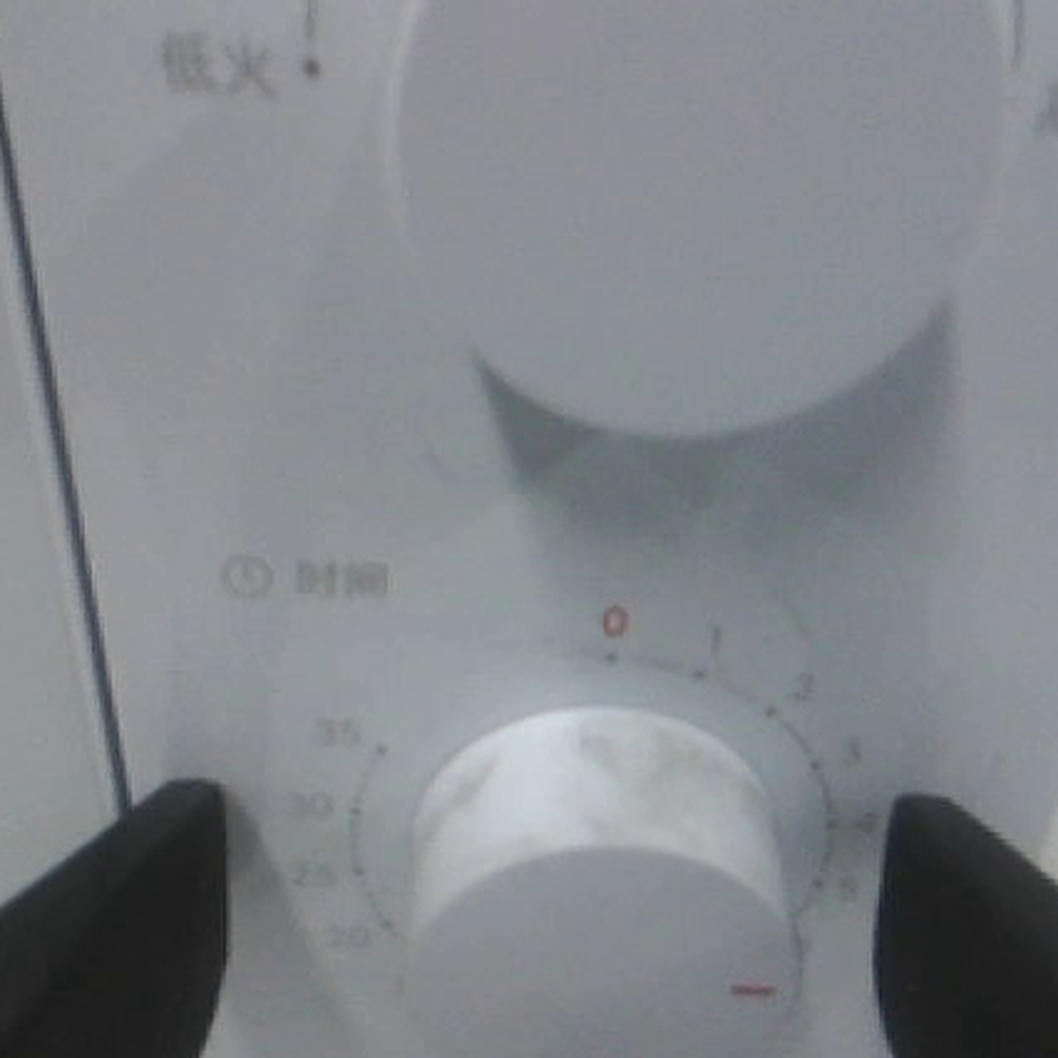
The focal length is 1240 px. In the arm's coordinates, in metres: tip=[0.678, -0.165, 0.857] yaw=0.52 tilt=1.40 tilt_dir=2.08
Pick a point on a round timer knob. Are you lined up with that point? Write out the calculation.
Round timer knob: at (602, 868)
Where the gripper would land if lowered vertically: (568, 870)
Error right in the image: about 0.001 m
Error up in the image: about -0.012 m
Image right, in the arm's axes = (cos(yaw), sin(yaw)) = (cos(0.52), sin(0.52)) = (0.868, 0.497)
Image up, in the arm's axes = (-sin(yaw), cos(yaw)) = (-0.497, 0.868)
Move = error right * image right + error up * image up = 0.001 * (0.868, 0.497) + (-0.012) * (-0.497, 0.868) = (0.007, -0.010) m
New position = tip + move = (0.678, -0.165) + (0.007, -0.010) = (0.685, -0.175) m
Distance to move = sqrt(0.007^2 + (-0.010)^2) = 0.012 m
Lined up (within 0.02 m)? 0.012 < 0.02, so yes
